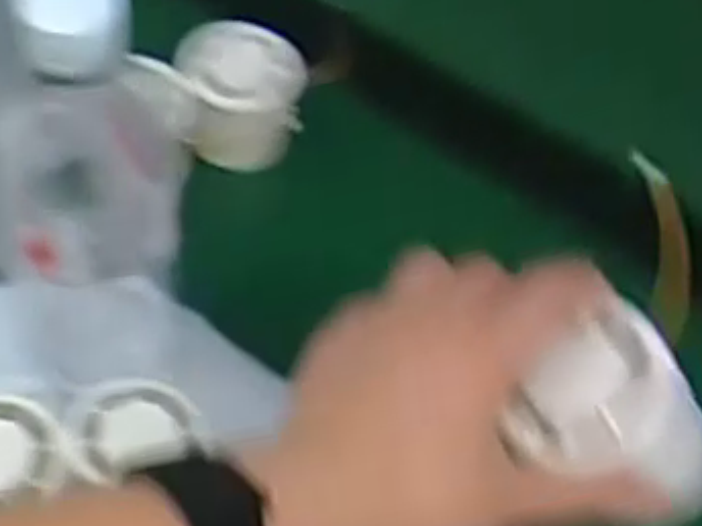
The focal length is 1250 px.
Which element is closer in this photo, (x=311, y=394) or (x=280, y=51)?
(x=311, y=394)

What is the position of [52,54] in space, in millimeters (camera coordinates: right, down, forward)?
(-96, -68, 393)

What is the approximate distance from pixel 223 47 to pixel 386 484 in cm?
32.0

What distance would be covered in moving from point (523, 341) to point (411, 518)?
7.2cm

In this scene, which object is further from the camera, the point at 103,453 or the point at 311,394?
the point at 103,453

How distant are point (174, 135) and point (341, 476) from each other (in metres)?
0.281

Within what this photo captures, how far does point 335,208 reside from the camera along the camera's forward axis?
711 mm

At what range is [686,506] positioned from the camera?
40.4cm

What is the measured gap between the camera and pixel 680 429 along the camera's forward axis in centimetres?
40.2

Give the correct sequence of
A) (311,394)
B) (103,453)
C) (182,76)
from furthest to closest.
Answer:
(182,76)
(103,453)
(311,394)

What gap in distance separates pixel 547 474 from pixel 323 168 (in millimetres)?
336

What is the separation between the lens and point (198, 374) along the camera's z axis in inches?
21.90

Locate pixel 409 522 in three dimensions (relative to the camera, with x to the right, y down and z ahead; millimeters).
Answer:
(16, 75, 372)

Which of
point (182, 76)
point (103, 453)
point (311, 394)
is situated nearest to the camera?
point (311, 394)

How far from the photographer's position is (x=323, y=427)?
0.392m

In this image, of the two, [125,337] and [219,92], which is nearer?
[125,337]

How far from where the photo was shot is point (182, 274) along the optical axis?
28.57 inches

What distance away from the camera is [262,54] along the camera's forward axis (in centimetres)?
63.2

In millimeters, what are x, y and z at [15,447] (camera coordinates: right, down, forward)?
(-132, 73, 481)

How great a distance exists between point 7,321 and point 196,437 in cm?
13.3

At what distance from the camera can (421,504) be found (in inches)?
14.78

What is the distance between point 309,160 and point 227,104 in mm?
95

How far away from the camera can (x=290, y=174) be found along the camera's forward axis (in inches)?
28.05
